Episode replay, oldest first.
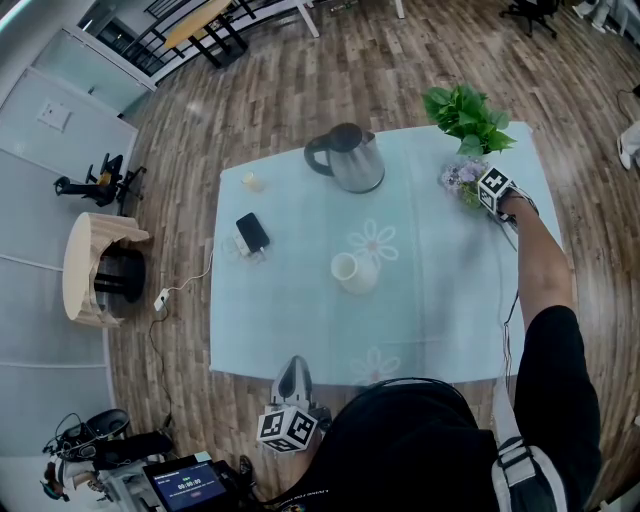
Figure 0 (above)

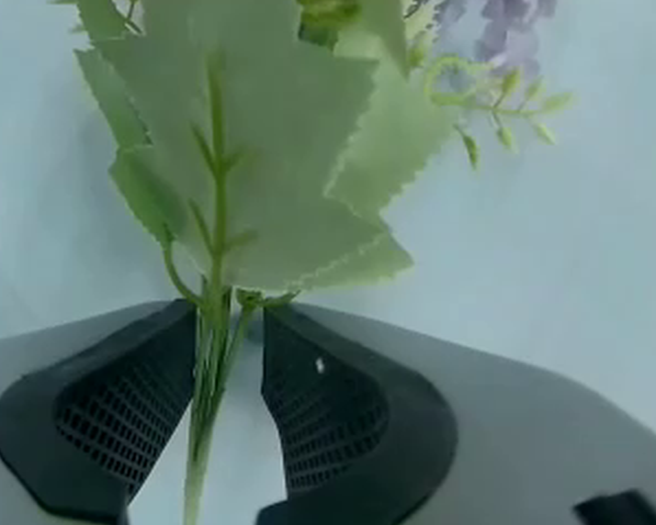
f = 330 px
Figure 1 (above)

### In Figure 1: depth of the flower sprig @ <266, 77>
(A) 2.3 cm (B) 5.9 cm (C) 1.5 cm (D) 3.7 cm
D

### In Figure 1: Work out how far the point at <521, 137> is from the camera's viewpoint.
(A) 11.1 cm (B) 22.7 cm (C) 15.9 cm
A

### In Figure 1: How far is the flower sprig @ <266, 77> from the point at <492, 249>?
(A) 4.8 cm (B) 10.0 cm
B

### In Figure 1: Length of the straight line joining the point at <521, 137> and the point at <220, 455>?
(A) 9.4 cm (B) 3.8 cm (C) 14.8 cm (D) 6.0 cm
C

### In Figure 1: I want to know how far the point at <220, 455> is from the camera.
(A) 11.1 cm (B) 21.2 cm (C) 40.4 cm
A

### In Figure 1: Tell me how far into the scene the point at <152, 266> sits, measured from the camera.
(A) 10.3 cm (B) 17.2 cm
A

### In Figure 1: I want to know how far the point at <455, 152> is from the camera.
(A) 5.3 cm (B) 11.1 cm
B

